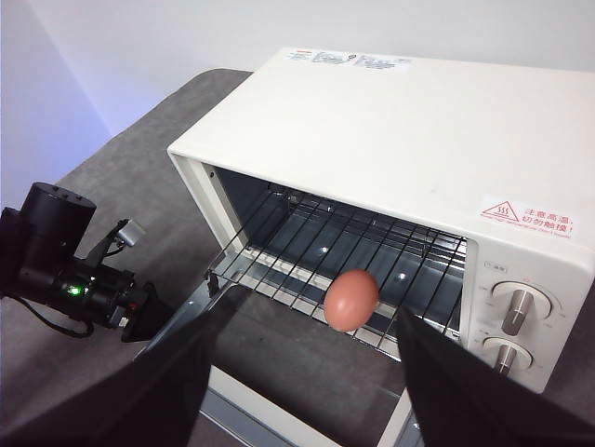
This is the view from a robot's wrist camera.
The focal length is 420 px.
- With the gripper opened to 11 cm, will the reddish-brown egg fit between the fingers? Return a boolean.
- true
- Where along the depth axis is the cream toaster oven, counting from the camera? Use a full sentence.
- The depth of the cream toaster oven is 35.9 cm.
